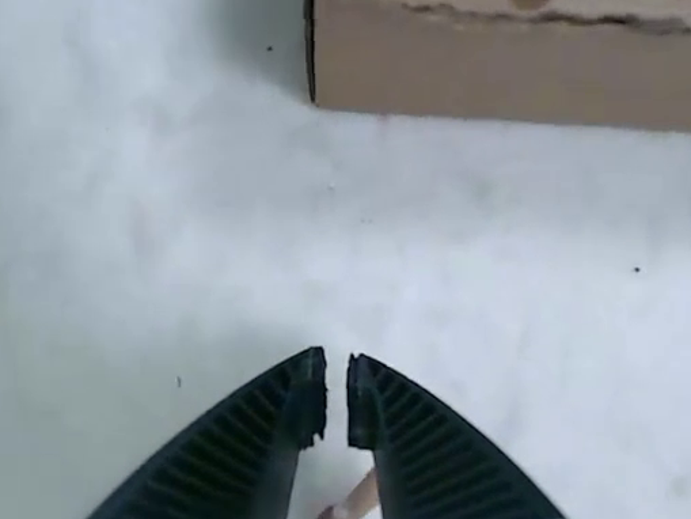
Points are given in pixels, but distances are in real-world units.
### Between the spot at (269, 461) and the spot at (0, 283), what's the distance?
around 12.1 centimetres

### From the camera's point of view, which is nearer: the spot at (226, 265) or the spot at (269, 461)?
the spot at (269, 461)

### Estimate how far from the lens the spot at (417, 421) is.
around 11.0 centimetres

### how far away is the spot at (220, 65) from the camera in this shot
around 19.8 centimetres

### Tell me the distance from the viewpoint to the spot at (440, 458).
around 10.0 centimetres

